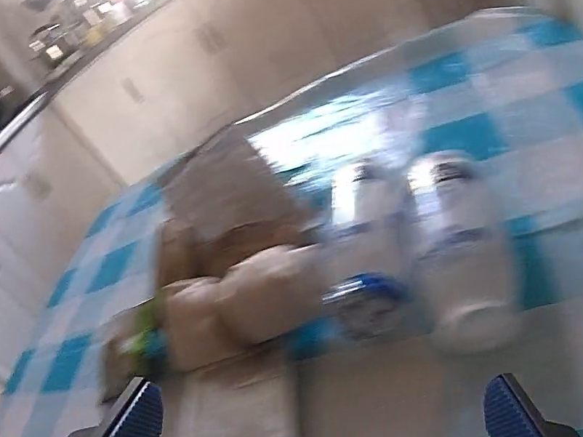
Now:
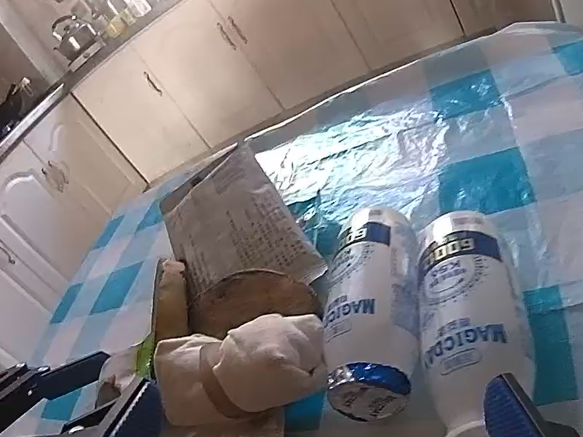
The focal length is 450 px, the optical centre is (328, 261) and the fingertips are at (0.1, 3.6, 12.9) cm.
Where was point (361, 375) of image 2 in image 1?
[361, 285]
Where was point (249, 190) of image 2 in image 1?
[243, 159]
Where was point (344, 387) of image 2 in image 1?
[346, 298]
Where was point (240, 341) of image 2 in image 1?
[250, 268]
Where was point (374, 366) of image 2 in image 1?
[372, 278]
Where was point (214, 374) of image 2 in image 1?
[224, 305]
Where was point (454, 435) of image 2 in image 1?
[450, 320]
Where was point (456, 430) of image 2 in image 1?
[451, 317]
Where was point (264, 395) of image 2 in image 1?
[273, 317]
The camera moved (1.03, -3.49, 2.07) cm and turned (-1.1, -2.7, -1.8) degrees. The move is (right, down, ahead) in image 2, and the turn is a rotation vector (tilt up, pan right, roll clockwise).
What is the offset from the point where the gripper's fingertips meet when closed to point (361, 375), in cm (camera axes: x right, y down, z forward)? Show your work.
Same point in image 1: (361, 285)
Lens distortion: small
Without the rotation = (361, 285) rotated by (1.1, 2.7, 1.8) degrees = (382, 278)
Parallax in y = 278 - 375 = -97 px
Pixels from centre = 278 - 261 = 17 px
Depth = (focal length · move down - pixels from centre · move ahead) / parallax = (450 · (-3.49) - 17 · 2.07) / (-97) = (-1570.5 - 35.19) / (-97) = -1605.69 / (-97) = 16.6 cm
Right of the camera = (x - centre x) · depth / focal length = (361 - 328) · 16.6 / 450 = 1.2 cm
Down from the camera = (y - centre y) · depth / focal length = (375 - 261) · 16.6 / 450 = 4.2 cm
From the fingertips = (right, down, depth) - fingertips = (1.2, 4.2, 16.6) - (0.1, 3.6, 12.9) = (1.1, 0.6, 3.7) cm
If I closed now, would that point be between the fingertips? no
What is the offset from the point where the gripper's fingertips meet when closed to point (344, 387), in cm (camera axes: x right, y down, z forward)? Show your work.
Same point in image 1: (346, 298)
Lens distortion: small
Without the rotation = (346, 298) rotated by (1.1, 2.7, 1.8) degrees = (366, 290)
Parallax in y = 290 - 387 = -97 px
Pixels from centre = 290 - 261 = 29 px
Depth = (focal length · move down - pixels from centre · move ahead) / parallax = (450 · (-3.49) - 29 · 2.07) / (-97) = (-1570.5 - 60.03) / (-97) = -1630.53 / (-97) = 16.8 cm
Right of the camera = (x - centre x) · depth / focal length = (344 - 328) · 16.8 / 450 = 0.6 cm
Down from the camera = (y - centre y) · depth / focal length = (387 - 261) · 16.8 / 450 = 4.7 cm
From the fingertips = (right, down, depth) - fingertips = (0.6, 4.7, 16.8) - (0.1, 3.6, 12.9) = (0.5, 1.1, 3.9) cm
If I closed now, would that point be between the fingertips? no
